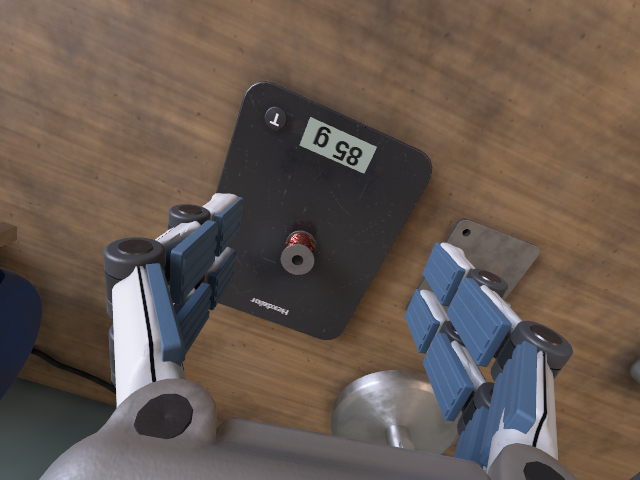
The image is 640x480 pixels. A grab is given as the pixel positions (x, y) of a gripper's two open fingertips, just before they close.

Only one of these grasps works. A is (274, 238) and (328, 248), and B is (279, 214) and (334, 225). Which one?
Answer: A

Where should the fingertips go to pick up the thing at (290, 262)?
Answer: [[273, 241], [327, 253]]

